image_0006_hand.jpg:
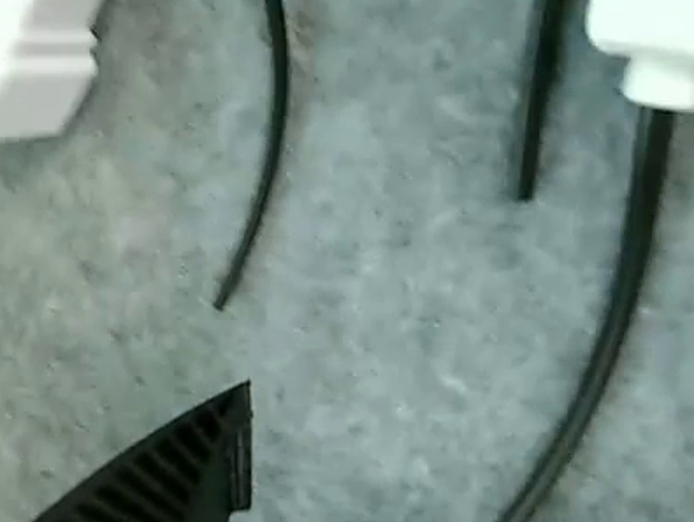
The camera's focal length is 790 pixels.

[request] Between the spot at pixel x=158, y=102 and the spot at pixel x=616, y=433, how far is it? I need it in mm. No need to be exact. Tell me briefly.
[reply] 112 millimeters
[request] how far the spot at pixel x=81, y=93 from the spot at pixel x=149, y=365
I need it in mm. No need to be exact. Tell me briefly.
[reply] Around 65 millimeters, point to point.
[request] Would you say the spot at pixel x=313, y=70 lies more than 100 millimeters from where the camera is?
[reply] Yes.
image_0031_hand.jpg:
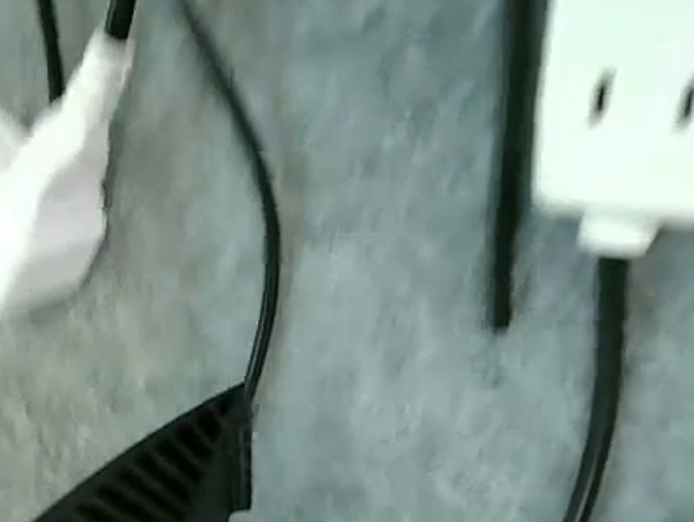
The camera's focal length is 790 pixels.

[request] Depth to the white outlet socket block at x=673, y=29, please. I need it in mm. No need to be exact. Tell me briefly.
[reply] 116 millimeters from the camera.
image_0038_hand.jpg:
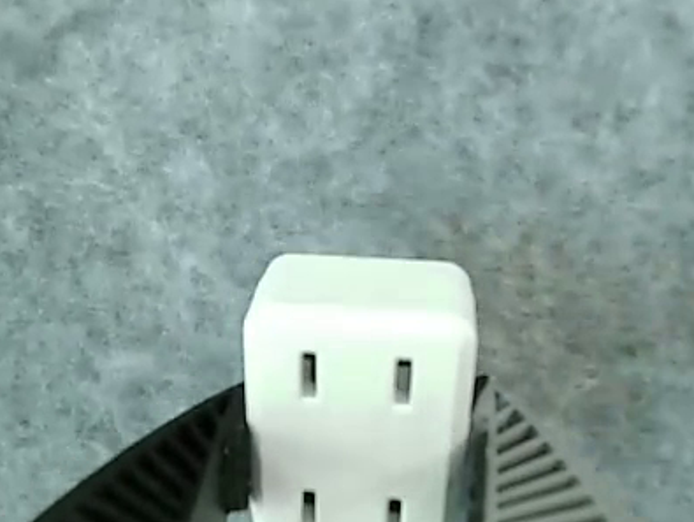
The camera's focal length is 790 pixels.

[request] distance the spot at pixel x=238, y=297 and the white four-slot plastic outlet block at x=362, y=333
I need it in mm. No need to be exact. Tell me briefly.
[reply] About 44 millimeters.
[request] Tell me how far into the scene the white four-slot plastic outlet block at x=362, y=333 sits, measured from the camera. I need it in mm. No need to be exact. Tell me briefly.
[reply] 103 millimeters from the camera.
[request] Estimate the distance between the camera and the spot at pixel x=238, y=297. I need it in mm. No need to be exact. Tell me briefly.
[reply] Roughly 141 millimeters.
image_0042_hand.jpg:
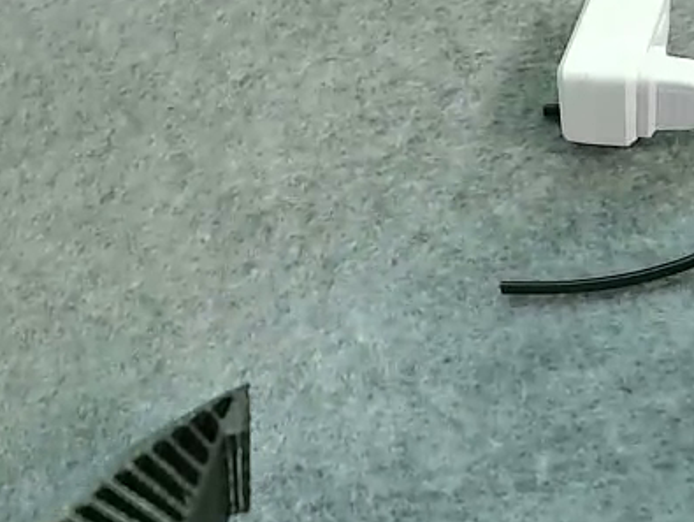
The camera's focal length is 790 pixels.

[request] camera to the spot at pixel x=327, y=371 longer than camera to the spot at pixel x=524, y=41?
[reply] No.
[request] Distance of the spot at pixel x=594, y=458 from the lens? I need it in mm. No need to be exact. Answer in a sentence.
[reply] Its depth is about 200 millimeters.
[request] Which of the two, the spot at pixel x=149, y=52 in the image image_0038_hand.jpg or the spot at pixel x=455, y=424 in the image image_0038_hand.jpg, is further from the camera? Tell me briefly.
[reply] Farther: the spot at pixel x=149, y=52 in the image image_0038_hand.jpg
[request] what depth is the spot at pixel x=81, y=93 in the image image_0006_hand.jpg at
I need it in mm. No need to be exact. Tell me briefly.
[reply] 159 millimeters.
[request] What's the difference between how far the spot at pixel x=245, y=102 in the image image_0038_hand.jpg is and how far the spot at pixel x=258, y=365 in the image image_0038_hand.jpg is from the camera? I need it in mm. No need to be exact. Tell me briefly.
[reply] 25 millimeters more distance.
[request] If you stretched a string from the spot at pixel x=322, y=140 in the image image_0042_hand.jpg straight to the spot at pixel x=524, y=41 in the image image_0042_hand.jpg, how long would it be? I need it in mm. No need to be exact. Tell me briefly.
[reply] Estimated: 74 millimeters.
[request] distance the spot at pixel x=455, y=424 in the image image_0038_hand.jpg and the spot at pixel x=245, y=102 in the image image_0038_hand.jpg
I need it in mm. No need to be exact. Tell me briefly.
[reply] ~62 millimeters
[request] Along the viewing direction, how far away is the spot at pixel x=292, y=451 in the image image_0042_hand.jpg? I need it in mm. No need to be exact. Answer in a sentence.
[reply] The depth is 225 millimeters.
